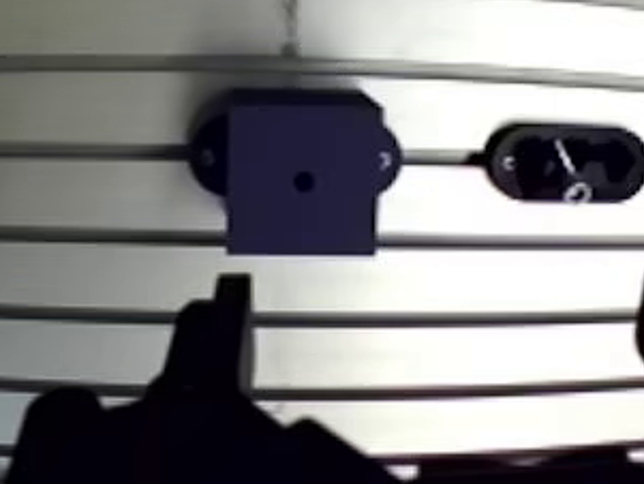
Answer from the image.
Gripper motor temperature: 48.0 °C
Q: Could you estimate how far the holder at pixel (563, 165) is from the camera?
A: 44 cm
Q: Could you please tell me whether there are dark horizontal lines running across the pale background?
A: Yes, several dark lines run across the pale background.
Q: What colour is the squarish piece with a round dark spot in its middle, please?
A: Dark purplish blue
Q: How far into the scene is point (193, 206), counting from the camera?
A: 47 cm
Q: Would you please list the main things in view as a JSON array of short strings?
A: ["dark squarish piece with a round spot", "black oval fitting", "black gripper part", "pale slatted surface"]
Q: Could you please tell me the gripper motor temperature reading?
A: 48.0 °C
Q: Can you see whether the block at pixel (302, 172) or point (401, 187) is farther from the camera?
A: Point (401, 187)
